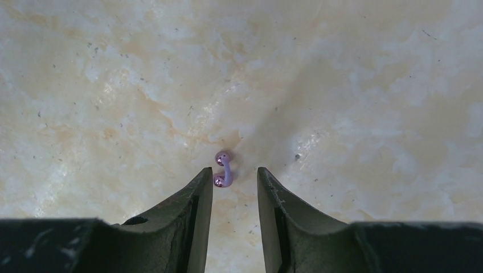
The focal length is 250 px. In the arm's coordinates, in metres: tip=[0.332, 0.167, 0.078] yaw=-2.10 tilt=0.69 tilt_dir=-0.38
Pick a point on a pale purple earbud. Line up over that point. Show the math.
Pale purple earbud: pixel (222, 177)
Going straight down, the gripper lands at: (245, 148)
Error right in the image ≈ -0.021 m
Error up in the image ≈ -0.027 m
Image right, in the arm's axes = (cos(yaw), sin(yaw)) = (cos(-2.10), sin(-2.10)) = (-0.505, -0.863)
Image up, in the arm's axes = (-sin(yaw), cos(yaw)) = (0.863, -0.505)
Move = error right × image right + error up × image up = -0.021 × (-0.505, -0.863) + (-0.027) × (0.863, -0.505) = (-0.013, 0.032) m
Goal = tip + move = (0.332, 0.167) + (-0.013, 0.032) = (0.319, 0.199) m
Length of the move = √((-0.013)² + 0.032²) = 0.035 m
Lined up to begin with (within 0.02 m)? 0.035 ≥ 0.02, so no
